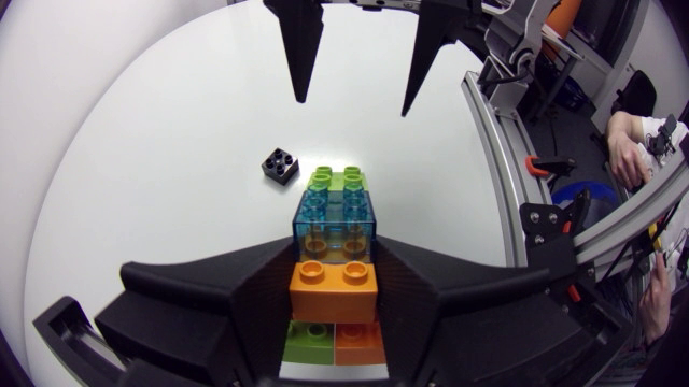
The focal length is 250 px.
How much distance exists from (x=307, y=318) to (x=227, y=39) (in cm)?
61.6

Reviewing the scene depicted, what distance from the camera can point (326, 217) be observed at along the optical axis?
96mm

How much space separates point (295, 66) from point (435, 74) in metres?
0.370

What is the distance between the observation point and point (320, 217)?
9.6 centimetres

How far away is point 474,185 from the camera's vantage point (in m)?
0.286

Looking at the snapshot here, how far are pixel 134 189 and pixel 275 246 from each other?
330 millimetres

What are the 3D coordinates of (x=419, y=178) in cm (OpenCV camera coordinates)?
(10.7, 0.5, 29.0)

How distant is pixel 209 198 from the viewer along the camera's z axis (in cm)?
26.9

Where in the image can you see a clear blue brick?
(332, 227)

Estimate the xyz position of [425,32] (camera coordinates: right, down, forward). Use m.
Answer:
(0.055, -0.084, 0.119)

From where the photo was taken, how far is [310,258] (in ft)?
0.308

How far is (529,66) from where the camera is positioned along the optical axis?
241 mm

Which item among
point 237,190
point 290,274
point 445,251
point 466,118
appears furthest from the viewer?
point 466,118

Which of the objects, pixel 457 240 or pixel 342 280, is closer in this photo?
pixel 342 280

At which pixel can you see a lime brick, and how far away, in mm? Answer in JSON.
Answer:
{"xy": [310, 339], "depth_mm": 89}

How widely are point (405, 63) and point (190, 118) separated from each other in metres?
0.405

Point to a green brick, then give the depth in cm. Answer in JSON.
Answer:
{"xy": [336, 182], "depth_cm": 13.4}

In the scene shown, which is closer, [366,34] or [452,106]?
[452,106]

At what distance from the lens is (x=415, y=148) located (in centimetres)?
31.6

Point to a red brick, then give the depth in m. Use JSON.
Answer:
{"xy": [361, 343], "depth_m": 0.084}

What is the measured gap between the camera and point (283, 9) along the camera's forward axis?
0.136m
